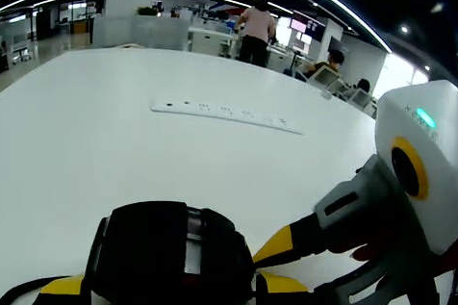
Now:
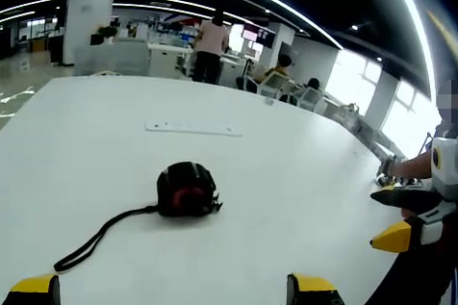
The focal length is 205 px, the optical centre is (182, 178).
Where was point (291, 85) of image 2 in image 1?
[339, 84]
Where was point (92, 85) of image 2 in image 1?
[111, 57]
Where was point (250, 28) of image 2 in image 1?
[299, 18]
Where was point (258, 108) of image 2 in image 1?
[314, 101]
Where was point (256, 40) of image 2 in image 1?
[305, 32]
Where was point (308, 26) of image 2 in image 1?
[356, 23]
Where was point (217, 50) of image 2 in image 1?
[263, 35]
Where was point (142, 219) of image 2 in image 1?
hidden
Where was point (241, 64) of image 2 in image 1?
[288, 56]
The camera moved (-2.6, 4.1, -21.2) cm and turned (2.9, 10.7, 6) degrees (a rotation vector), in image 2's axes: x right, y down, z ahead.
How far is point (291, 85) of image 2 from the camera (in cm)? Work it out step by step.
In image 1: (339, 84)
Lens distortion: too large to triangulate
Depth by eye ≈ 336.5 cm
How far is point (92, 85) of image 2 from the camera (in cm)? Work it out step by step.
In image 1: (111, 57)
Lens distortion: too large to triangulate
Depth by eye ≈ 76.1 cm
